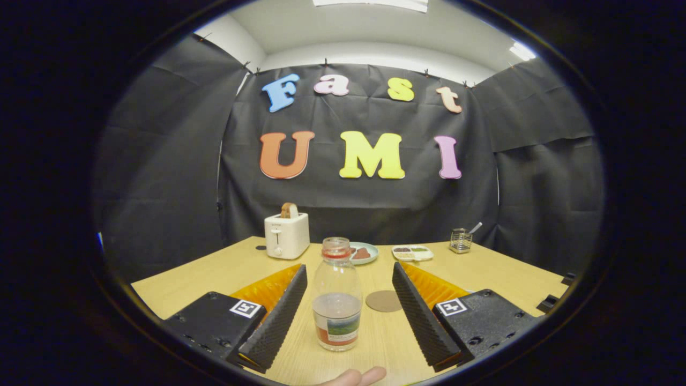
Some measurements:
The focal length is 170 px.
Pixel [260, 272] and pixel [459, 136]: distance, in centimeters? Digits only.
127.5
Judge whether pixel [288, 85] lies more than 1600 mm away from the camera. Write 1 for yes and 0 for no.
0
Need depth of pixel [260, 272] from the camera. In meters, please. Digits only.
0.427
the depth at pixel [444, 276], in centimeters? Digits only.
39.7
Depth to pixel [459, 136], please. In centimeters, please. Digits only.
87.0
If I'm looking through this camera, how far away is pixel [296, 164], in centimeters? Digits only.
88.1
